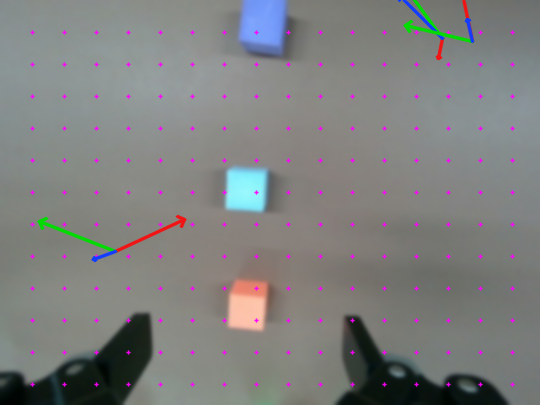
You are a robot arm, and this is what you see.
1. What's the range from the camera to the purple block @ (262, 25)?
About 44.7 cm
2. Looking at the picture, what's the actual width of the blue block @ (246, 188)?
About 6.1 cm
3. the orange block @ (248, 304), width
About 6.4 cm
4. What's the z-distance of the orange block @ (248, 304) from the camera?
About 54.7 cm
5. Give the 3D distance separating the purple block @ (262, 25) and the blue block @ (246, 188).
About 22.9 cm
